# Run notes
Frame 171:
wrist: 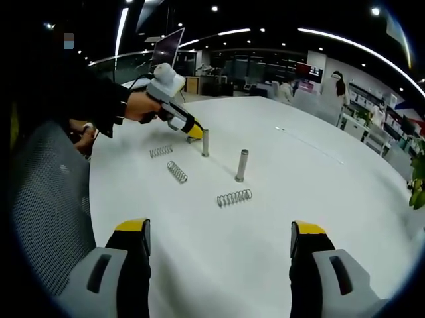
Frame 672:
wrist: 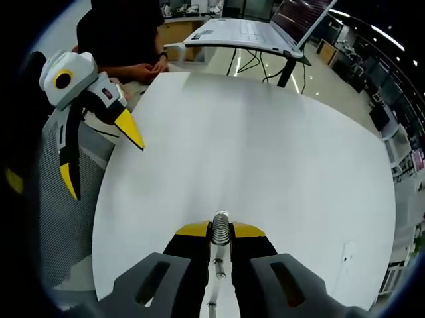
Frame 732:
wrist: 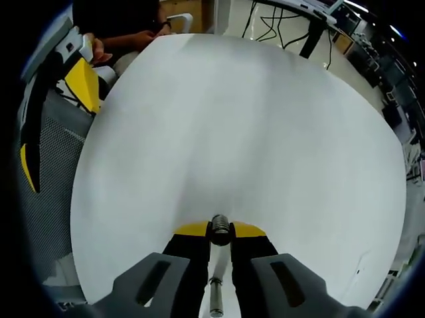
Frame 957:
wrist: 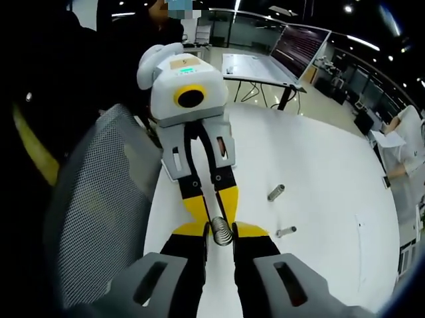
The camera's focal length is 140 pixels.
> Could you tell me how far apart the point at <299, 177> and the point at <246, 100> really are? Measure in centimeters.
199.0 centimetres
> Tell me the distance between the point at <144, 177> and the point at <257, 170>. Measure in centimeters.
25.8 centimetres
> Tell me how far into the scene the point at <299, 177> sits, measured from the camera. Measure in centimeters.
32.3 centimetres
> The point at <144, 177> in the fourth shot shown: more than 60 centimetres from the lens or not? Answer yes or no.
no
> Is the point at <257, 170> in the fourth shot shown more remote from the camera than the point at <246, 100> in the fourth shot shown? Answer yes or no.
no
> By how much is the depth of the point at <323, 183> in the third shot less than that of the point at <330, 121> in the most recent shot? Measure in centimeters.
188.9 centimetres
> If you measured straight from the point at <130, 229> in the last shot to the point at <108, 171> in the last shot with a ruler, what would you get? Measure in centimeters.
11.7 centimetres
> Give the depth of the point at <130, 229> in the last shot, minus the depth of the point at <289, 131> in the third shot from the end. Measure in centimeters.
-8.0 centimetres
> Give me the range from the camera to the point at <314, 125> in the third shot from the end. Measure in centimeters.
31.1 centimetres
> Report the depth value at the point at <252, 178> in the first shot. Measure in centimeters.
24.9 centimetres
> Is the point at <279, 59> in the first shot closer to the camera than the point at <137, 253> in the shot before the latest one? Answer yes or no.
no
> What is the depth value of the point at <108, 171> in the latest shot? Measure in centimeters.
18.8 centimetres
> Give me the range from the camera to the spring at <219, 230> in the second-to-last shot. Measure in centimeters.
9.6 centimetres
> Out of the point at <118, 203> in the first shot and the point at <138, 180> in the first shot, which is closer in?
the point at <118, 203> in the first shot
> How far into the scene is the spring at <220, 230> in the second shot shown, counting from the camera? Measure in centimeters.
10.4 centimetres
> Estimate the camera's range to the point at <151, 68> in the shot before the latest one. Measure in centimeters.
19.7 centimetres
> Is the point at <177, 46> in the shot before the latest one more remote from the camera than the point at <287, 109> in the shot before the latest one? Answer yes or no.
yes
